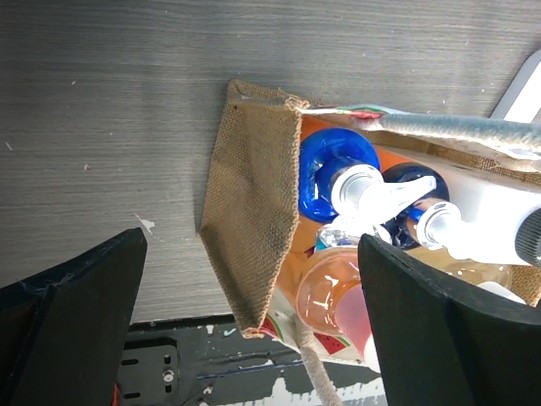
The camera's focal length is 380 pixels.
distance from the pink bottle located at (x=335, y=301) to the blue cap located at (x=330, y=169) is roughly 2.6in
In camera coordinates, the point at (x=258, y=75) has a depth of 12.5in.
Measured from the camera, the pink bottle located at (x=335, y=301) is 7.7in away.
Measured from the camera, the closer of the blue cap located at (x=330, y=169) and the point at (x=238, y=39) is the blue cap located at (x=330, y=169).
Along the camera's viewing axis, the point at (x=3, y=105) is 10.7in out.
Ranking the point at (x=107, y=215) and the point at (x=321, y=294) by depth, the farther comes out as the point at (x=107, y=215).
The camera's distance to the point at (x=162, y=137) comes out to 12.3in.
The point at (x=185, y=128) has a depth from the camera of 12.4in.
